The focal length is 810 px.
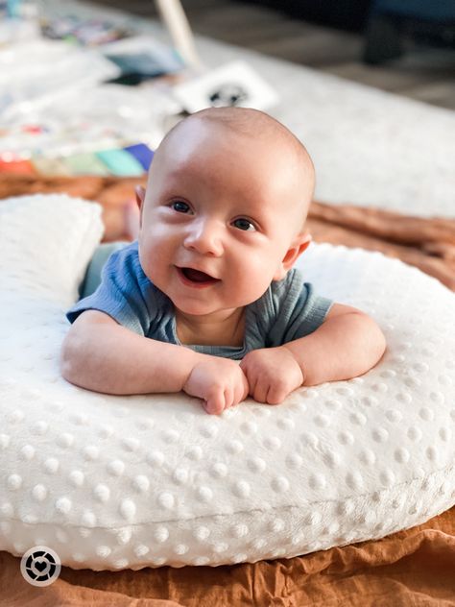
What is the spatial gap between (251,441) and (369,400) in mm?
148

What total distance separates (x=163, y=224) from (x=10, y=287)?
31cm

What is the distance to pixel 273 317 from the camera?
39.0 inches

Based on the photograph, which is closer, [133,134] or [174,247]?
[174,247]

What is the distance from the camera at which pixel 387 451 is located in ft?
2.80

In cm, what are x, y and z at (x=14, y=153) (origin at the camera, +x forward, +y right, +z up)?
(201, -53, 37)

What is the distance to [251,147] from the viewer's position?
2.84ft

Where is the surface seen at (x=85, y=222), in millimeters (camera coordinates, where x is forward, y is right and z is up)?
(1288, -225, 129)

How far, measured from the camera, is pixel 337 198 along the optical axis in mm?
2127

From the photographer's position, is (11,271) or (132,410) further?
(11,271)

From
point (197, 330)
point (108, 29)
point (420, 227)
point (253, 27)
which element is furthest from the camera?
point (253, 27)

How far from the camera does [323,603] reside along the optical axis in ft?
2.80

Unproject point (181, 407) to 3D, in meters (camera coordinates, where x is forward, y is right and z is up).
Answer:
(0.87, -0.05, -0.11)

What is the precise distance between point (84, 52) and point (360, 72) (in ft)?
3.64

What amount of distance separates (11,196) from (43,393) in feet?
2.80

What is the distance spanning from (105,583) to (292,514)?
21 cm

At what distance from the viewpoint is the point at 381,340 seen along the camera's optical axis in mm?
971

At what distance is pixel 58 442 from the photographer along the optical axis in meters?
0.82

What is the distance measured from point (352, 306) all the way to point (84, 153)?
45.3 inches

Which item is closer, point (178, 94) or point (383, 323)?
point (383, 323)

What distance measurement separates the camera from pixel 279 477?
812mm

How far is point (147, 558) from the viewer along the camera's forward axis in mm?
808

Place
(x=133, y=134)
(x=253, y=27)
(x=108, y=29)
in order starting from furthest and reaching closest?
(x=253, y=27) > (x=108, y=29) > (x=133, y=134)
